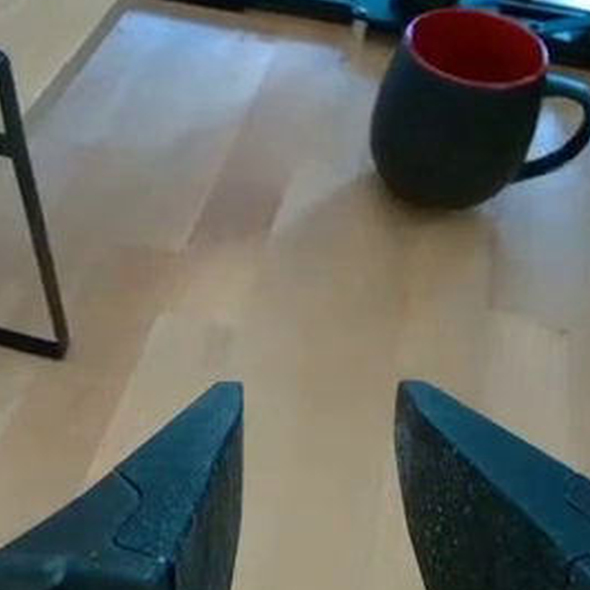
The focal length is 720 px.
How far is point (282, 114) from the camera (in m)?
0.56
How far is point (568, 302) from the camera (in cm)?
44.6
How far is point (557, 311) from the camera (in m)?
0.44
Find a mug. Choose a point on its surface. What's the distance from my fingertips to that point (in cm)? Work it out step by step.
Where the fingertips would meet: pixel (316, 408), depth ≈ 11.0 cm
Mug: pixel (469, 107), depth ≈ 41.6 cm
Ahead = object depth - fingertip depth = 41.6 - 11.0 = 30.6 cm
Right of the fingertips ≈ 11.7 cm
Down from the fingertips ≈ -12.1 cm
Straight-line distance = √(ahead² + right² + down²) = √(30.6² + 11.7² + (-12.1)²) = 34.9 cm
